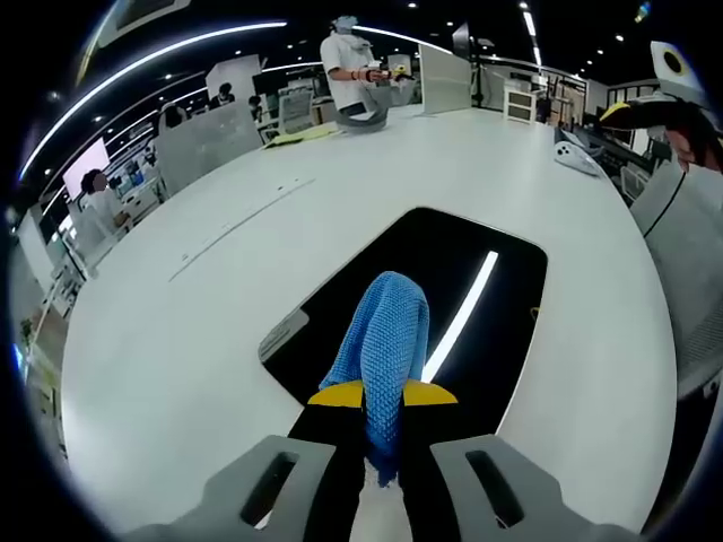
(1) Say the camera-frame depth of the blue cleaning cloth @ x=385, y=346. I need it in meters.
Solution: The camera is 0.106 m from the blue cleaning cloth @ x=385, y=346.
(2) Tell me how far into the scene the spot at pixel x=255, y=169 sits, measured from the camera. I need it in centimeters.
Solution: Approximately 51.2 cm.
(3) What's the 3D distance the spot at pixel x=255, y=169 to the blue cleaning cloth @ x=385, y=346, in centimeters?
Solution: Somewhere around 59.4 cm.
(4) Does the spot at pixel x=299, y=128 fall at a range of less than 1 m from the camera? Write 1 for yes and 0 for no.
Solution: 0
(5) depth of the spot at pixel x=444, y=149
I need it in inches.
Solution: Around 17.8 in.
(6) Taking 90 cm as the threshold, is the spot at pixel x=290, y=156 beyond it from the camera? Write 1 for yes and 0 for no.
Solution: 0
